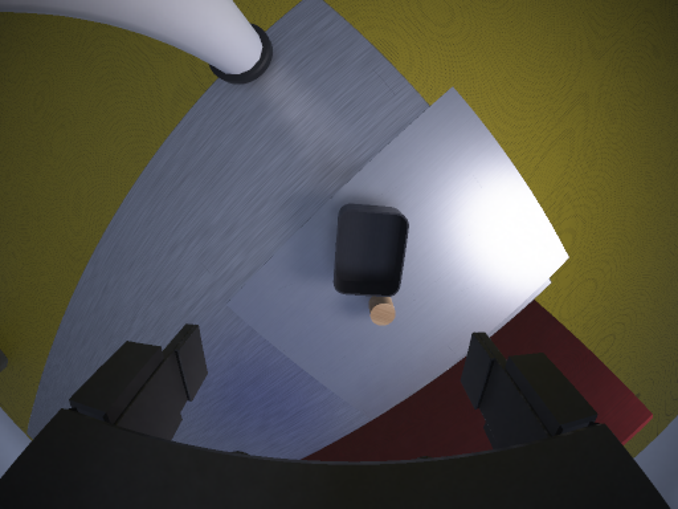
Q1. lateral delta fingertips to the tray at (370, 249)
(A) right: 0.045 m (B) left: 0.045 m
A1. A

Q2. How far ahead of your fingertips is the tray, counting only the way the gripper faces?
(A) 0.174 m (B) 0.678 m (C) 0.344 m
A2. C

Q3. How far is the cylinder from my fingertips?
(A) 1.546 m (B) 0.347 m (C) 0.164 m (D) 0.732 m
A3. B

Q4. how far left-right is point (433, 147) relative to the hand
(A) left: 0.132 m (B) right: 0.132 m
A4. B

